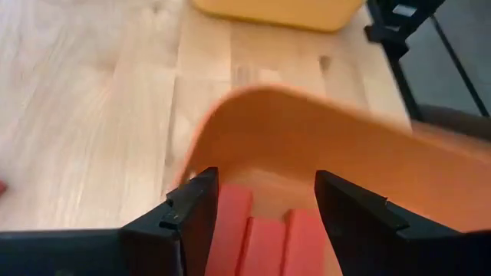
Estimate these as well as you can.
> Which way in the image should the gripper move, vertically, to back off from the red block near (261, 260)? Reply with up or down.
Up.
> In the camera image, is the red block near (261, 260) up or down from the orange tray near (275, 134)?
Down.
